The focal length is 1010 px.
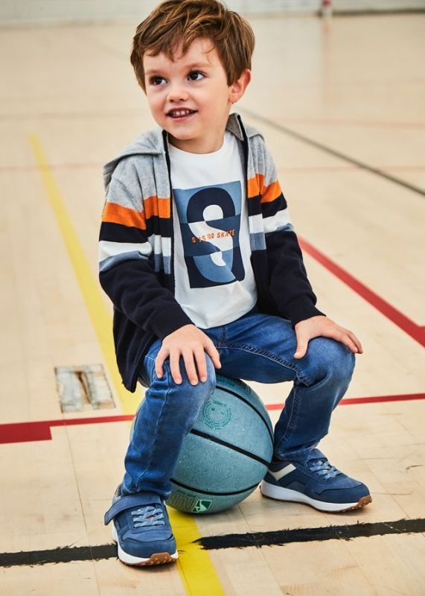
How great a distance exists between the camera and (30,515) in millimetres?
2779

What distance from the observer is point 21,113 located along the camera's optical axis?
417 inches

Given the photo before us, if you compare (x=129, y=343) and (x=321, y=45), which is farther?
(x=321, y=45)

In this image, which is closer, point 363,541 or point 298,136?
point 363,541

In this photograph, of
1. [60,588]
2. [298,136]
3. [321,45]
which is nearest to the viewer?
[60,588]

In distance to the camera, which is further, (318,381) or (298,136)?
(298,136)

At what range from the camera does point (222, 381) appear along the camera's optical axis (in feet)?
8.97

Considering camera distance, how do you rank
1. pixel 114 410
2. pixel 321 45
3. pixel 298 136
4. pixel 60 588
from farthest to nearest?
pixel 321 45
pixel 298 136
pixel 114 410
pixel 60 588

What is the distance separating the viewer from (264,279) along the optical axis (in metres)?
2.75

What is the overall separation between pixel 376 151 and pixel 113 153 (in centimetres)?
217

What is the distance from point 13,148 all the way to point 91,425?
18.6 ft

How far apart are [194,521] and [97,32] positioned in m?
19.1

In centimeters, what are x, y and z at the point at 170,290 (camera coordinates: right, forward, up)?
(-11, 264, 2)

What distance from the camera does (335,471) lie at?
283 centimetres

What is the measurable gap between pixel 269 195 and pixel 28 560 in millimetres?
1150

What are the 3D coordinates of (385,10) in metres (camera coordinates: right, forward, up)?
(4.01, 23.41, 6.64)

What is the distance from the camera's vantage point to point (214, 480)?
2.65 metres

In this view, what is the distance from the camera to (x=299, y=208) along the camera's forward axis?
6.58 metres

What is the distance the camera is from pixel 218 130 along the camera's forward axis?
8.83ft

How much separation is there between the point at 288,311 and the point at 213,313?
20 centimetres

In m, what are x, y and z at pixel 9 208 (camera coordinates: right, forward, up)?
(-1.32, 6.57, 0.58)

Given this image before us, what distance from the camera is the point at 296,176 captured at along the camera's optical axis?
7.53 meters

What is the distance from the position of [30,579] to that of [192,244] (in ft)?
3.05
